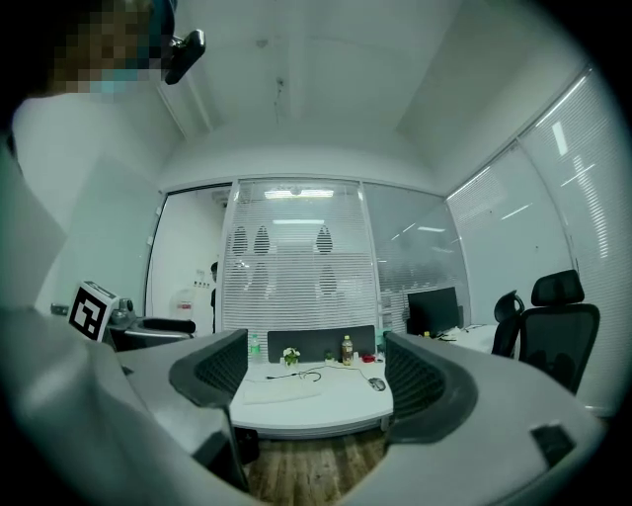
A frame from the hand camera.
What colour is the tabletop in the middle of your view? The tabletop is white.
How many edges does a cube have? A cube has twelve edges.
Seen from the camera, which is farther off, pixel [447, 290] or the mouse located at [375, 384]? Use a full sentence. From the camera's viewpoint, the farther of pixel [447, 290] and the mouse located at [375, 384] is pixel [447, 290].
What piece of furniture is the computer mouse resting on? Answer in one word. Desk
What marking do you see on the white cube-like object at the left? A black-and-white square marker pattern
